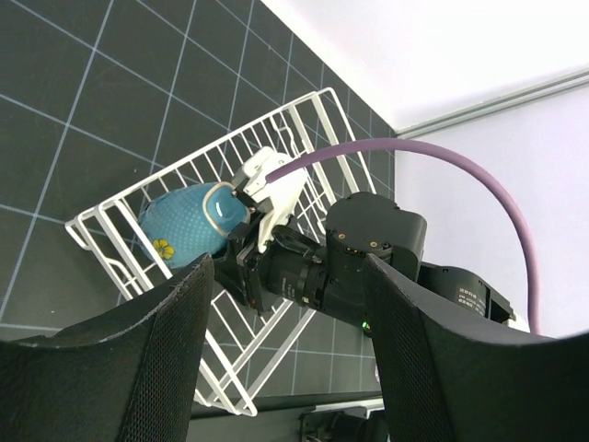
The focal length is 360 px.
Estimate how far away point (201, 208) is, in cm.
32.5
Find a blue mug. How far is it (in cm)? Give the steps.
Pixel: (189, 221)
Opposite edges: (179, 189), (211, 253)
Size in pixels = √((211 − 179)² + (253 − 189)²) = 72 px
Actual size ≈ 6.9 cm
Depth = focal length × actual size ÷ size in pixels = 360 × 6.9 ÷ 72 = 34.5 cm
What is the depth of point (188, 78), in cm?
53.2
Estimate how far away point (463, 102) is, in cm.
94.8
